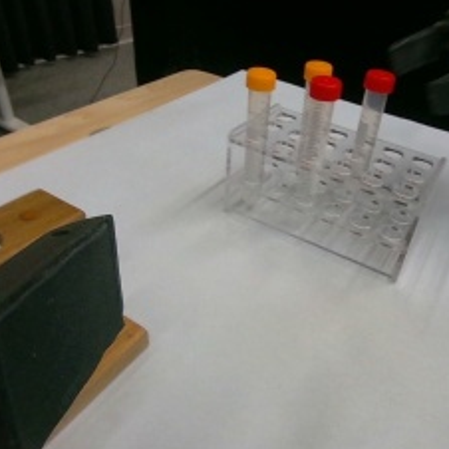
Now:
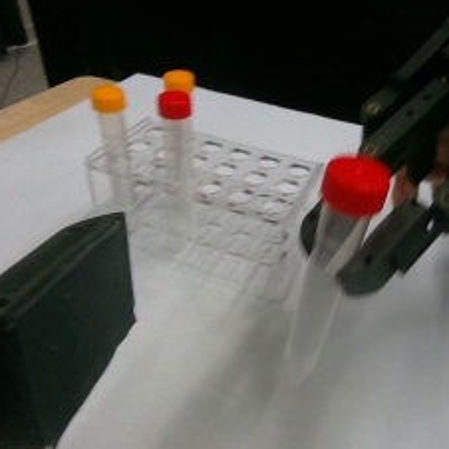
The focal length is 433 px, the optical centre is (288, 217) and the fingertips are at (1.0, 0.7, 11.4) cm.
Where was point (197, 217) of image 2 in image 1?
[324, 194]
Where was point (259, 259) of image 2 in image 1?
[379, 239]
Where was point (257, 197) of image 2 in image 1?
[386, 181]
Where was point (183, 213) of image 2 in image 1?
[311, 190]
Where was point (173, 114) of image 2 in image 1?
[324, 96]
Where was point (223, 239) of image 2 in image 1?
[347, 217]
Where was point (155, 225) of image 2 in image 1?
[280, 200]
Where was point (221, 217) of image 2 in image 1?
[349, 196]
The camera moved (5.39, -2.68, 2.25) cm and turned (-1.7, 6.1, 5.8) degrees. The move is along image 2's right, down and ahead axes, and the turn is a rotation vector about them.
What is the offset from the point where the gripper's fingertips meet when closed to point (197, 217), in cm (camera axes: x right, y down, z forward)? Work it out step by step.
Match in image 1: (324, 194)
Lens distortion: small
Corrected for the turn = (324, 194) rotated by (1.7, -6.1, -5.8) degrees = (275, 180)
Shift in x = 275 − 197 = 78 px
Pixels from centre = 275 − 288 = -13 px
Depth = (focal length × move right − pixels from centre × move ahead) ÷ shift = (433 × 5.39 − (-13) × 2.25) ÷ 78 = (2333.87 − (-29.25)) ÷ 78 = 2363.12 ÷ 78 = 30.3 cm
Right of the camera = (x − centre x) × depth ÷ focal length = (197 − 288) × 30.3 ÷ 433 = -6.4 cm
Down from the camera = (y − centre y) × depth ÷ focal length = (217 − 217) × 30.3 ÷ 433 = 0.0 cm
From the fingertips = (right, down, depth) − fingertips = (-6.4, 0.0, 30.3) − (1.0, 0.7, 11.4) = (-7.4, -0.7, 18.9) cm
Between the fingers? no
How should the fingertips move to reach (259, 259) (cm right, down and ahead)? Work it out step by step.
Match in image 1: (379, 239)
Lens distortion: small
Corrected for the turn = (379, 239) rotated by (1.7, -6.1, -5.8) degrees = (333, 219)
Shift in x = 333 − 259 = 74 px
Pixels from centre = 333 − 288 = 45 px
Depth = (focal length × move right − pixels from centre × move ahead) ÷ shift = (433 × 5.39 − 45 × 2.25) ÷ 74 = (2333.87 − 101.25) ÷ 74 = 2232.62 ÷ 74 = 30.2 cm
Right of the camera = (x − centre x) × depth ÷ focal length = (259 − 288) × 30.2 ÷ 433 = -2.0 cm
Down from the camera = (y − centre y) × depth ÷ focal length = (259 − 217) × 30.2 ÷ 433 = 2.9 cm
From the fingertips = (right, down, depth) − fingertips = (-2.0, 2.9, 30.2) − (1.0, 0.7, 11.4) = (-3.0, 2.2, 18.8) cm
Between the fingers? no
